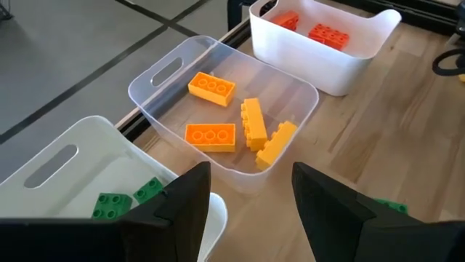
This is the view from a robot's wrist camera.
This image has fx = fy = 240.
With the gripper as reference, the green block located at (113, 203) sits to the left.
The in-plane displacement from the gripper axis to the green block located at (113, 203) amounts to 0.146 metres to the left and 0.109 metres down.
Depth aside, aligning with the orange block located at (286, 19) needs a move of 0.083 metres to the right and 0.104 metres up.
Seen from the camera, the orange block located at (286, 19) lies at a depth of 0.424 metres.
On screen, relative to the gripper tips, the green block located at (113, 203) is lower.
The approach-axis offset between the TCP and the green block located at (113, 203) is 0.124 metres.
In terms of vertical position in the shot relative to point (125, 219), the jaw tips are further up.
